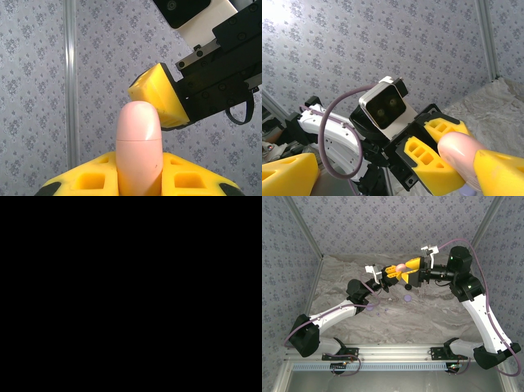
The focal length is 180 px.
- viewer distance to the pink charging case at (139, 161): 6.8 cm
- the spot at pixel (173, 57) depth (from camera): 66.9 cm
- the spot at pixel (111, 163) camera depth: 7.7 cm
